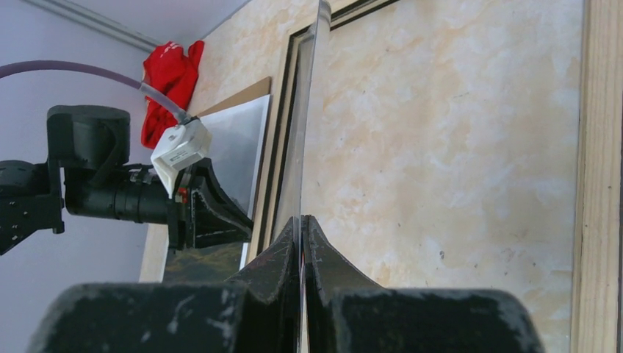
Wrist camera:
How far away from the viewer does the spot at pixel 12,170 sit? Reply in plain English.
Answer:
Measured from the camera, the spot at pixel 12,170 is 30.3 centimetres away.
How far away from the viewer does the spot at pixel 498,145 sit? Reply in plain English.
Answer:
Measured from the camera, the spot at pixel 498,145 is 23.0 centimetres away.
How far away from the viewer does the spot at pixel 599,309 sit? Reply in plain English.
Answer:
Measured from the camera, the spot at pixel 599,309 is 17.6 centimetres away.
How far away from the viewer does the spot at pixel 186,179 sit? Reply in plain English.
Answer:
Measured from the camera, the spot at pixel 186,179 is 33.8 centimetres away.
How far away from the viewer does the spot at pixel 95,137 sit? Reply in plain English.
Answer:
Measured from the camera, the spot at pixel 95,137 is 31.1 centimetres away.
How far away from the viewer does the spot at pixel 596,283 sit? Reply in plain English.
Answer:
Measured from the camera, the spot at pixel 596,283 is 17.9 centimetres away.
